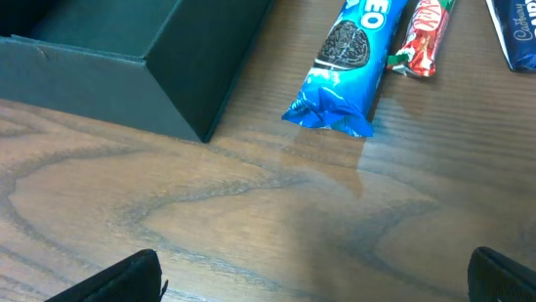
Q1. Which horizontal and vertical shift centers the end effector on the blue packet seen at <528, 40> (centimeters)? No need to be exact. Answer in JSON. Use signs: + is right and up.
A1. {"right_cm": 15, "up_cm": 6}

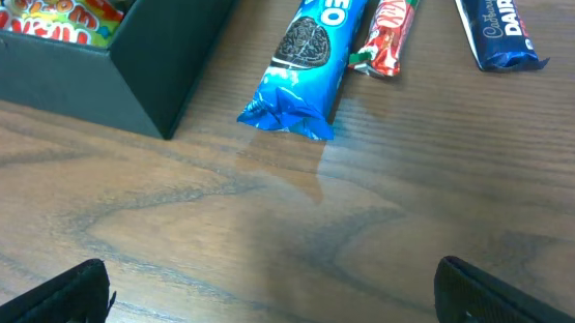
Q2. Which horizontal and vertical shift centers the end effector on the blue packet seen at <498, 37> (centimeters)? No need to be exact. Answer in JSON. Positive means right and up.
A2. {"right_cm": 15, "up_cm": 6}

